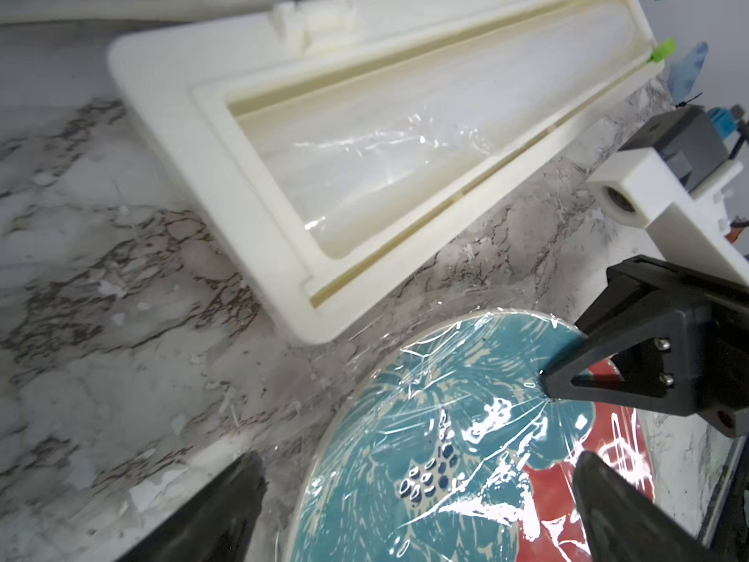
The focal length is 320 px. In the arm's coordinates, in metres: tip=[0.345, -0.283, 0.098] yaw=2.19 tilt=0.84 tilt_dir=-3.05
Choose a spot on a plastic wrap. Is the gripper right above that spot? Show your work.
Plastic wrap: pixel (441, 475)
Where the gripper would land: (354, 433)
Gap right in the image ~ 0.053 m
Gap up in the image ~ -0.026 m
Image right, in the arm's axes = (cos(yaw), sin(yaw)) = (cos(2.19), sin(2.19)) = (-0.580, 0.814)
Image up, in the arm's axes = (-sin(yaw), cos(yaw)) = (-0.814, -0.580)
Move = gap right * image right + gap up * image up = 0.053 * (-0.580, 0.814) + (-0.026) * (-0.814, -0.580) = (-0.010, 0.058) m
Target = tip + move = (0.345, -0.283) + (-0.010, 0.058) = (0.335, -0.225) m
Length of the move = sqrt((-0.010)**2 + 0.058**2) = 0.059 m
Lined up (within 0.02 m)? 0.059 >= 0.02, so no
